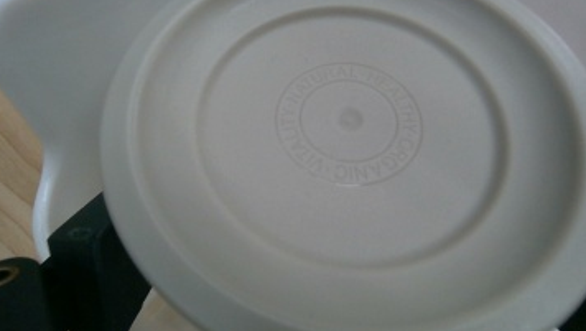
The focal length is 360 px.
Camera distance of pixel (137, 35), in millimeters? A rough figure will do.
78 millimetres

Please report the distance between the lens and pixel (443, 298). In millimeters, please. A rough figure will do.
58 millimetres

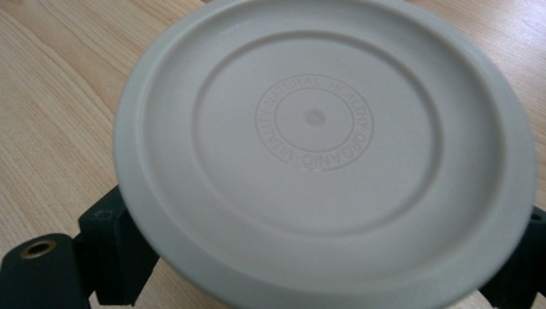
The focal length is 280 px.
Camera distance of pixel (30, 34), in millimeters? A rough figure will do.
195 millimetres

Please report the distance between the lens and pixel (131, 22). In millimeters, please. A rough figure will do.
201 millimetres

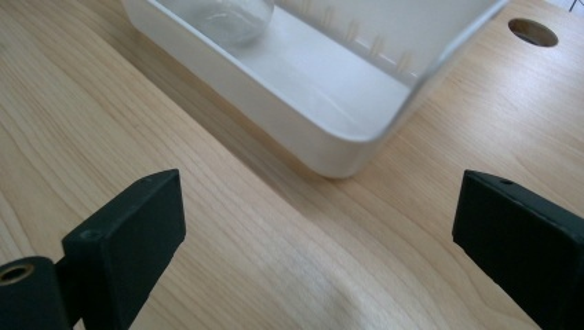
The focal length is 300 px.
Camera distance of pixel (273, 233), in millimeters? A rough figure will do.
159 millimetres

Please report the distance between the lens and pixel (148, 41). In millimeters, please. A rough figure will do.
231 millimetres

